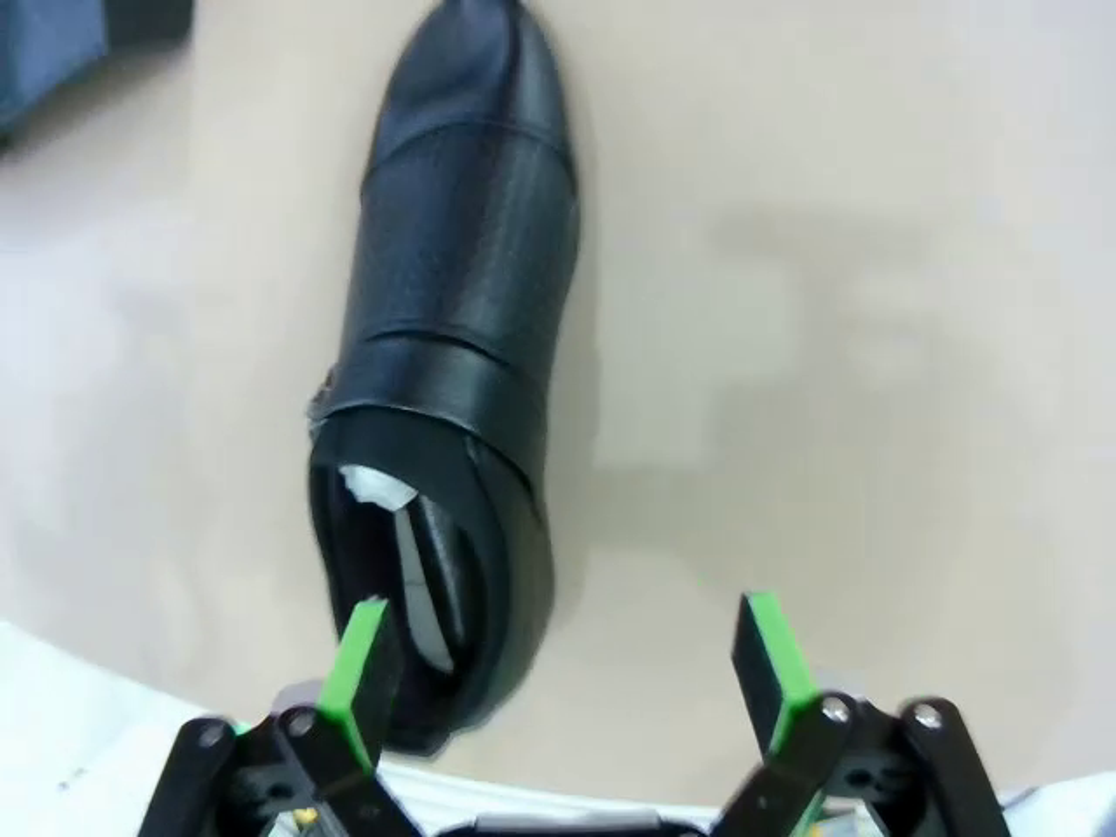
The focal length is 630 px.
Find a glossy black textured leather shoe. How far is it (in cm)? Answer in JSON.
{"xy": [428, 414], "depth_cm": 16.4}
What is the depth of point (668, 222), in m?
0.222
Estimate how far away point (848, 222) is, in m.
0.206
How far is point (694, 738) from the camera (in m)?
0.272
